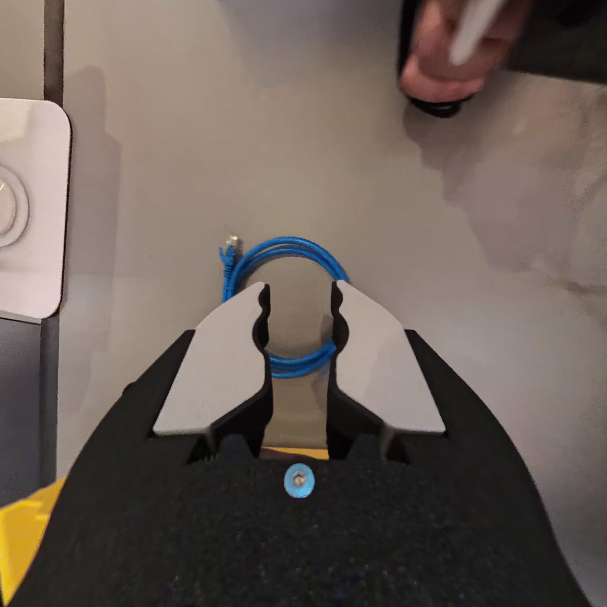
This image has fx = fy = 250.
The grey table located at column 229, row 148 is at a depth of 24 cm.
The surface at column 146, row 434 has a depth from the camera of 6 cm.
In camera coordinates, the surface at column 372, row 269 has a depth of 23 cm.
In this image, the depth of the surface at column 229, row 205 is roughly 24 cm.
